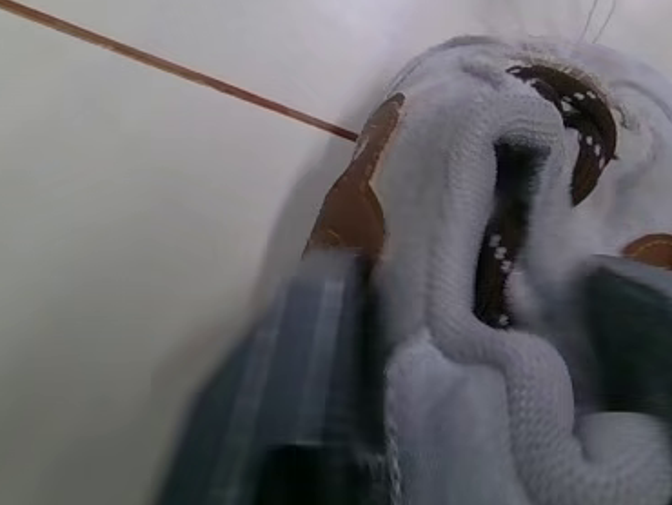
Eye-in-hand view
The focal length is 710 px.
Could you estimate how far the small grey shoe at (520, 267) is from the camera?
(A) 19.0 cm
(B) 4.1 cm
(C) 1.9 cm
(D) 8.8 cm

D

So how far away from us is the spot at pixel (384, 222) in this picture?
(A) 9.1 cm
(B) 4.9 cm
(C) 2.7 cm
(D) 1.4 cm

A

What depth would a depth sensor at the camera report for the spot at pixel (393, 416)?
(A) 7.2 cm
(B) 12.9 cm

A

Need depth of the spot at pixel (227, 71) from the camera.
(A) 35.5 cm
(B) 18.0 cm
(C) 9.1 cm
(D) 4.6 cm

B

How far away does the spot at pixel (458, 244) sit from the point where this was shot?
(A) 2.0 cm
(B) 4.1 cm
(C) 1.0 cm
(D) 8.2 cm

D

